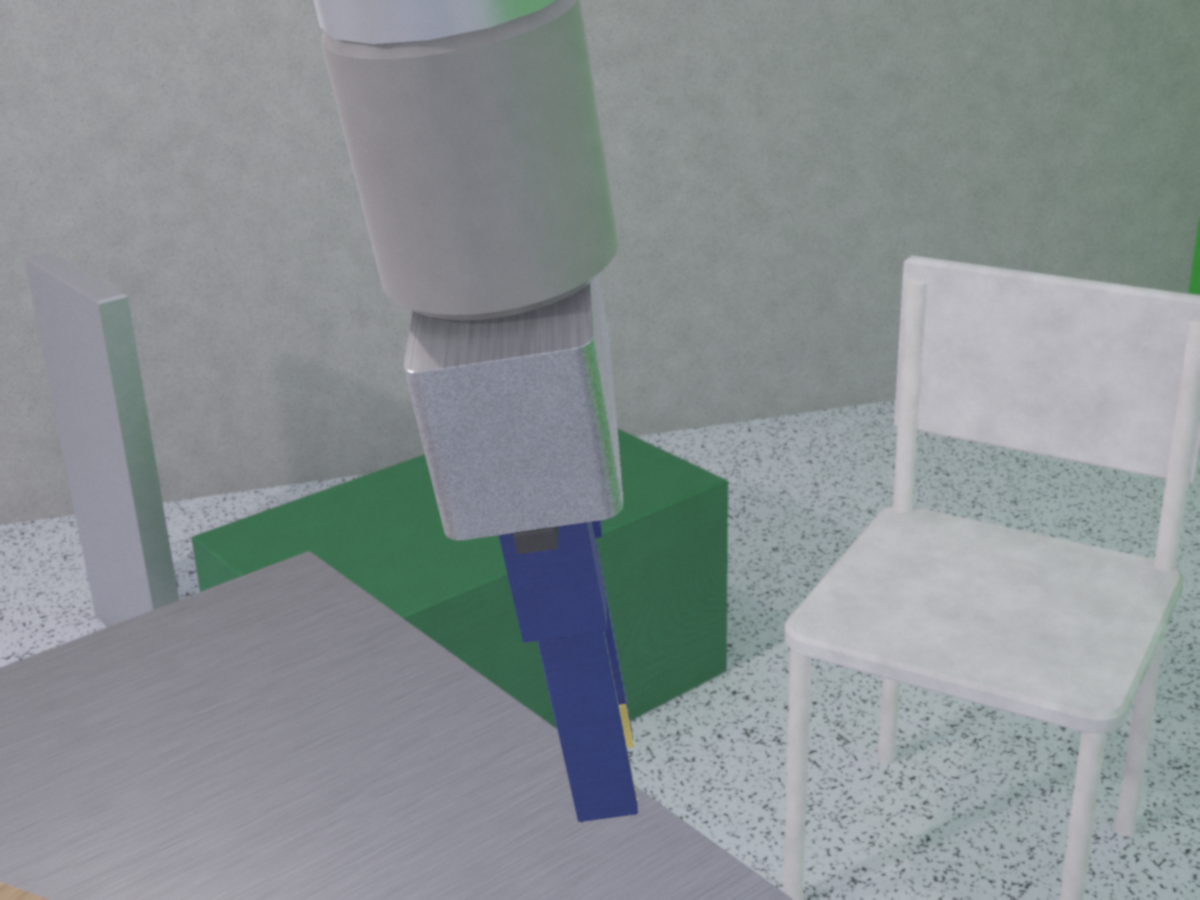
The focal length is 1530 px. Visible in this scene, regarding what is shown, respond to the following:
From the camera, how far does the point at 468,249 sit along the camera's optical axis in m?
0.336

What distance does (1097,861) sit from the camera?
2.252 meters

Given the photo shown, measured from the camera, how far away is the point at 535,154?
329mm

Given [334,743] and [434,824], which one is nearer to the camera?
[434,824]

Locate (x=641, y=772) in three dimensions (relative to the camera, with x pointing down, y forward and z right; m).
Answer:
(0.523, 2.474, 0.067)

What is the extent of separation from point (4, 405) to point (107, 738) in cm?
242.0

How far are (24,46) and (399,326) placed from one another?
37.03 inches

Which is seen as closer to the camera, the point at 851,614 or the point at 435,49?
the point at 435,49

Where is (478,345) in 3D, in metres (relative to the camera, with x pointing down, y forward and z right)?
(-0.023, 0.337, -0.027)

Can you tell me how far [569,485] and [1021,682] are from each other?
1637 millimetres

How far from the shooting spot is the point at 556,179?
33.5cm

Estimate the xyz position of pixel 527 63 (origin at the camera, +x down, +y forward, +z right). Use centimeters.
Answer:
(-8.1, 32.0, -1.5)

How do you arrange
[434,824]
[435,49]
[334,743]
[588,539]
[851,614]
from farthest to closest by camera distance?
[851,614] → [334,743] → [434,824] → [588,539] → [435,49]

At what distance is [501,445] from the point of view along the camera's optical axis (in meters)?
0.341

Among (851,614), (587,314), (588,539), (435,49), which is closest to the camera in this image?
(435,49)

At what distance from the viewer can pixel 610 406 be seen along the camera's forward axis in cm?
36.6

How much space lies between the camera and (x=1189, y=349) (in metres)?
1.970

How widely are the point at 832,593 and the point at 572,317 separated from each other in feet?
5.831

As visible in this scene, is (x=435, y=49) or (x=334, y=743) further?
(x=334, y=743)

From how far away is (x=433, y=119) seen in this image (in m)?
0.321

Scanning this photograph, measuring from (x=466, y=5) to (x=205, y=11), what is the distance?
2.897m

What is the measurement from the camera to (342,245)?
10.709 ft

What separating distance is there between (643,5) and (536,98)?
3025 millimetres
